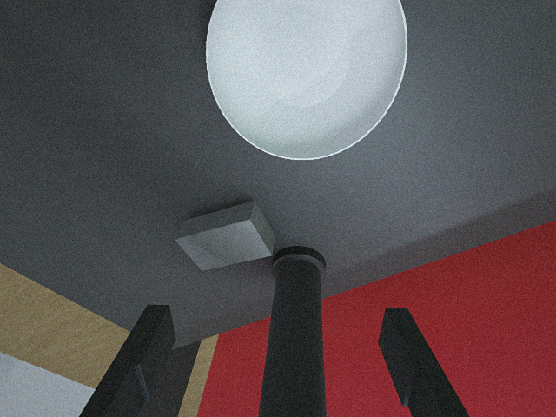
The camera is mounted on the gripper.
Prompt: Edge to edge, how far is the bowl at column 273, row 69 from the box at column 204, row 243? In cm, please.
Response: 10.4

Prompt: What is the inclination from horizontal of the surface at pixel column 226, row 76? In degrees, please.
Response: 57

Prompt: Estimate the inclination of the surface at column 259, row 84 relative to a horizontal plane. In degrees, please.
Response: 33

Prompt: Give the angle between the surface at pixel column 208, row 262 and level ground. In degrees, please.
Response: 0

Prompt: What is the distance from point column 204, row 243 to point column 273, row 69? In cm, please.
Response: 24.1

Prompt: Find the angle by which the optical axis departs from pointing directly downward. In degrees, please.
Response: 39

